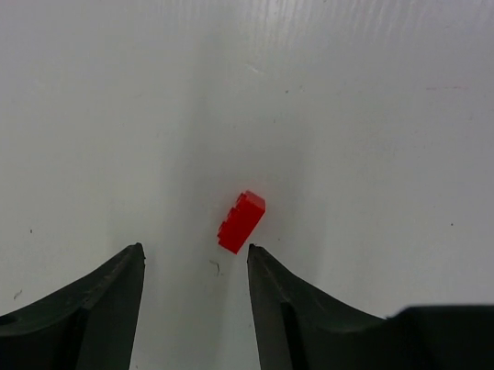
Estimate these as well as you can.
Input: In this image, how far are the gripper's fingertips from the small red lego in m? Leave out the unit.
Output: 0.028
